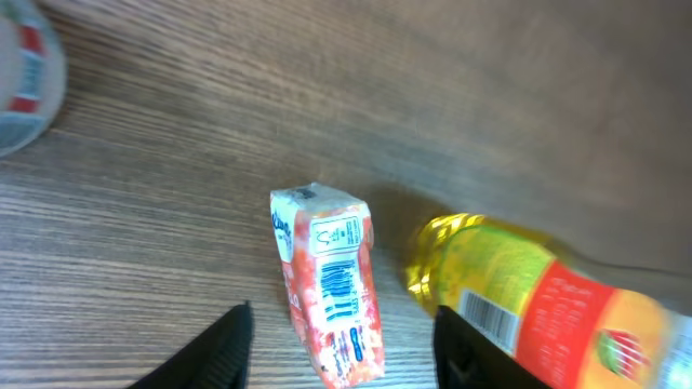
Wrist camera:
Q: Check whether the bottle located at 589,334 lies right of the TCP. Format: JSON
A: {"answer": true}
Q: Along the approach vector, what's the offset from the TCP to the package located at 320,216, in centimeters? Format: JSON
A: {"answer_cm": 3.2}
